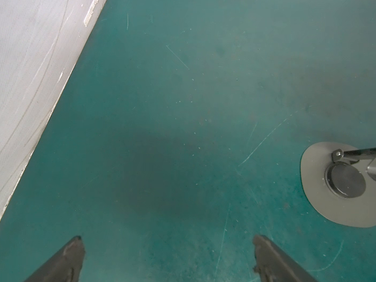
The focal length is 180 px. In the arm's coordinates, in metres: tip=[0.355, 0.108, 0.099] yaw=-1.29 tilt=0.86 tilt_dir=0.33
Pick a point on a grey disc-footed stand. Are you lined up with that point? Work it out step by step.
Grey disc-footed stand: pixel (344, 185)
Spot straight below the gripper: (172, 240)
Offset right in the picture ≈ 0.179 m
Offset up in the picture ≈ 0.046 m
Picture right, in the arm's axes = (cos(yaw), sin(yaw)) = (cos(-1.29), sin(-1.29)) = (0.277, -0.961)
Picture up, in the arm's axes = (-sin(yaw), cos(yaw)) = (0.961, 0.277)
Move = offset right × picture right + offset up × picture up = 0.179 × (0.277, -0.961) + 0.046 × (0.961, 0.277) = (0.094, -0.159) m
New position = tip + move = (0.355, 0.108) + (0.094, -0.159) = (0.449, -0.051) m
Distance to move = √(0.094² + (-0.159)²) = 0.185 m
Lined up (within 0.02 m)? 0.185 ≥ 0.02, so no
